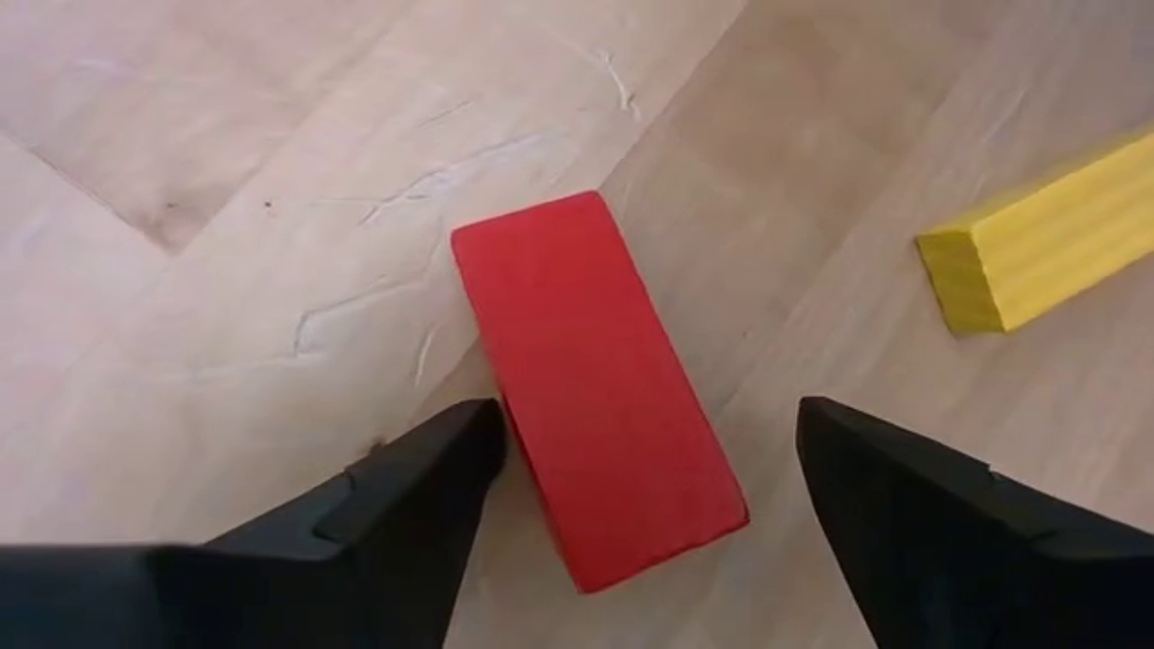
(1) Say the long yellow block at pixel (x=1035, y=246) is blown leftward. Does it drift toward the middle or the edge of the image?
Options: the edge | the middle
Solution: the middle
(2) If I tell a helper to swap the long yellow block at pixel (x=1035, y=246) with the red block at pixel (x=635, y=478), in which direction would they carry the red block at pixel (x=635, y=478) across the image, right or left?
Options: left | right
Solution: right
